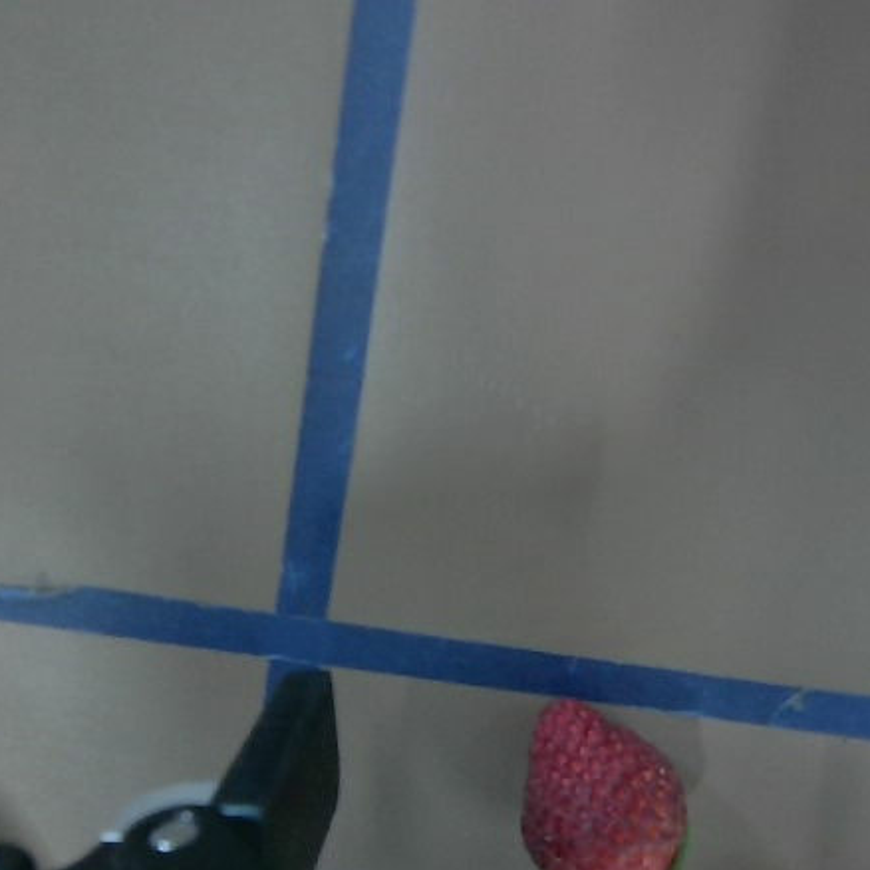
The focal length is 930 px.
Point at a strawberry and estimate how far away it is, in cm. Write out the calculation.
Pixel: (604, 803)
Endpoints: (526, 798), (687, 822)
Apparent span = √((687 − 526)² + (822 − 798)²) = 163 px
Actual span ≈ 3.0 cm
Depth = focal length × actual span / apparent span = 930 × 3.0 / 163 = 17.1 cm
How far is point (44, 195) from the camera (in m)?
0.153
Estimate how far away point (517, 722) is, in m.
0.187
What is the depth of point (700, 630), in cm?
18.3
